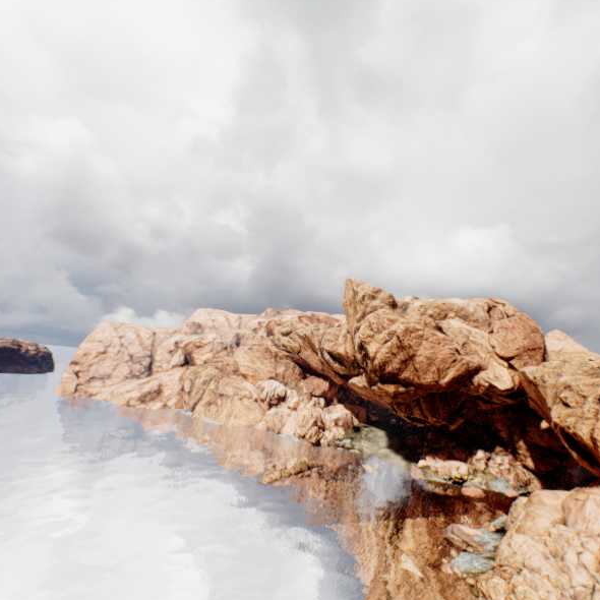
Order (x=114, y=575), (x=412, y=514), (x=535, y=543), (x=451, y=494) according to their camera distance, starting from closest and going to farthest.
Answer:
(x=114, y=575)
(x=535, y=543)
(x=412, y=514)
(x=451, y=494)

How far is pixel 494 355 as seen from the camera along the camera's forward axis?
227 ft

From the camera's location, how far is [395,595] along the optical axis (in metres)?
33.6

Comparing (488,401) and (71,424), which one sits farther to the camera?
(71,424)

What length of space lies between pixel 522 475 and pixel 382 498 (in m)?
37.2

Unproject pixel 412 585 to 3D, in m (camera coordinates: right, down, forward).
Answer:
(12.52, 31.78, 35.46)

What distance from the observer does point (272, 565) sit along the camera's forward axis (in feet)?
119

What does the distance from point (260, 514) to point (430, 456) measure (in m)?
46.3

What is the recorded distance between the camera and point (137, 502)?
4673cm

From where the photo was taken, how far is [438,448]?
76710 millimetres

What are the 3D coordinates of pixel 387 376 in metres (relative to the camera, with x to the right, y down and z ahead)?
(18.54, 16.36, 67.66)

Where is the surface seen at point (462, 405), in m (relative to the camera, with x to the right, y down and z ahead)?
(36.31, 23.78, 71.70)

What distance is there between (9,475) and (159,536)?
3007 cm

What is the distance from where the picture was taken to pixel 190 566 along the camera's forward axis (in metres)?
34.6

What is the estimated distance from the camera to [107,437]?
73591 mm

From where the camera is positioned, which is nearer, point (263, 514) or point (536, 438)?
point (263, 514)

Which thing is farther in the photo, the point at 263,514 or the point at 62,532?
the point at 263,514

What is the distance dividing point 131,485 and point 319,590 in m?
34.3

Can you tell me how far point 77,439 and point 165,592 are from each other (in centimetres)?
5255

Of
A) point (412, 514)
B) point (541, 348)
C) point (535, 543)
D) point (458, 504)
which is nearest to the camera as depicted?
point (535, 543)

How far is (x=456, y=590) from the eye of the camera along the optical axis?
35.4m

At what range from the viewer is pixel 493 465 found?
73360mm

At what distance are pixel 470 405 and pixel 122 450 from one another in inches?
2960
